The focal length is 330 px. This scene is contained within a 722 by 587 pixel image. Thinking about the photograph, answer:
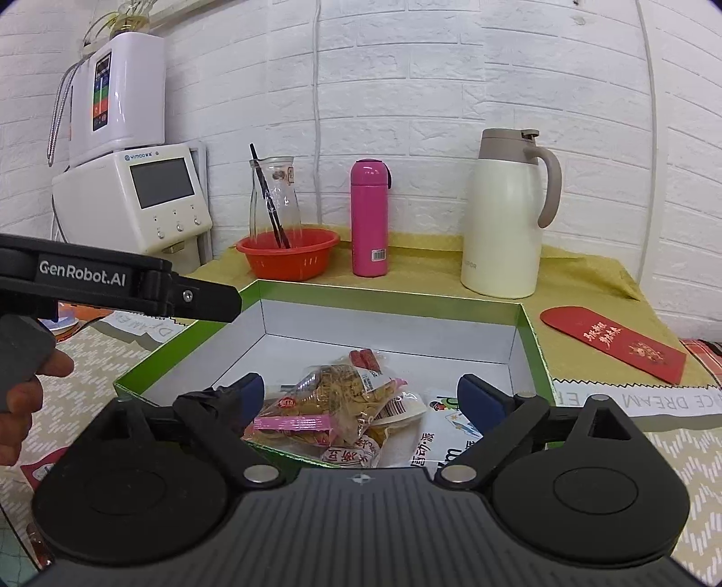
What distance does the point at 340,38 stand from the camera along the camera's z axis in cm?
52.4

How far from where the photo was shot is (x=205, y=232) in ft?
2.471

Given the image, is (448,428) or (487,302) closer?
(448,428)

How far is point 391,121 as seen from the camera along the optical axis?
567mm

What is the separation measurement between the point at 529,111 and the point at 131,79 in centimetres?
80.3

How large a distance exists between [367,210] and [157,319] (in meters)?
0.375

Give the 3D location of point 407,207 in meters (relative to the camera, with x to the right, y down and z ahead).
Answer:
(0.085, -0.162, 0.618)

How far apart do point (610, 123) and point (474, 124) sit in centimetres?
27.2

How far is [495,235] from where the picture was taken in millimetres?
473

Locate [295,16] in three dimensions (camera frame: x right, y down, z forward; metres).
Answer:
(-0.142, -0.585, 0.523)

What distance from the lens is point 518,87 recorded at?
1.547 ft

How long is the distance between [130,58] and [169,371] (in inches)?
27.27

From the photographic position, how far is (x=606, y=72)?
394mm

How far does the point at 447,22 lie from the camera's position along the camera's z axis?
458mm

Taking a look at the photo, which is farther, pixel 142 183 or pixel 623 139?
pixel 142 183

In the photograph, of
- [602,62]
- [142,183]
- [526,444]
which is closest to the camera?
[526,444]

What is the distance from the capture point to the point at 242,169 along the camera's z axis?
68.8cm

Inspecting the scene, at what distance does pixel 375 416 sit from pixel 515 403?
132 millimetres

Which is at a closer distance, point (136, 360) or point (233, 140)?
point (136, 360)

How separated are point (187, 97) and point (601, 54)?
92.6 centimetres

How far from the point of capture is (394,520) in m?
0.045

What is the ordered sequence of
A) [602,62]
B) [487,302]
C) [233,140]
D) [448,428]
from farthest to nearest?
[233,140], [602,62], [487,302], [448,428]

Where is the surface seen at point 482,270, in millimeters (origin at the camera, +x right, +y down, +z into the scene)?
(187, -36, 503)
